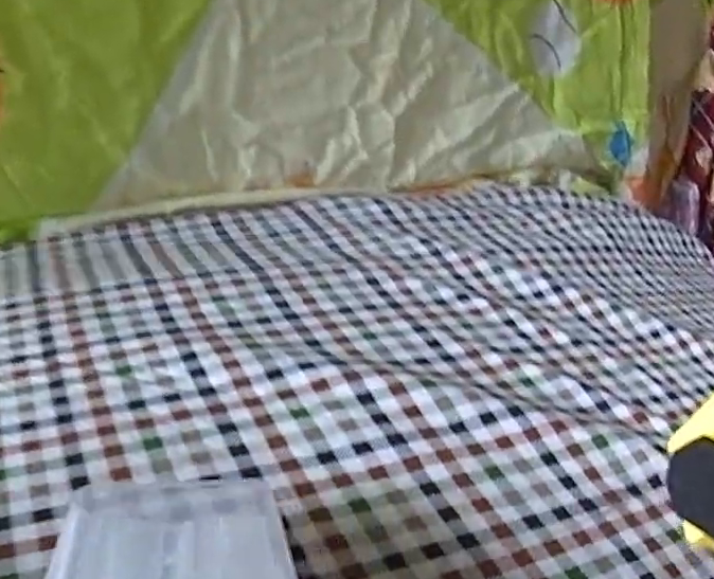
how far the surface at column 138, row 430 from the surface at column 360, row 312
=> 134 mm
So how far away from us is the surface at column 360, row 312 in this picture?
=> 317 mm
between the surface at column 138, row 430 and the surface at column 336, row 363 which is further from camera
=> the surface at column 336, row 363
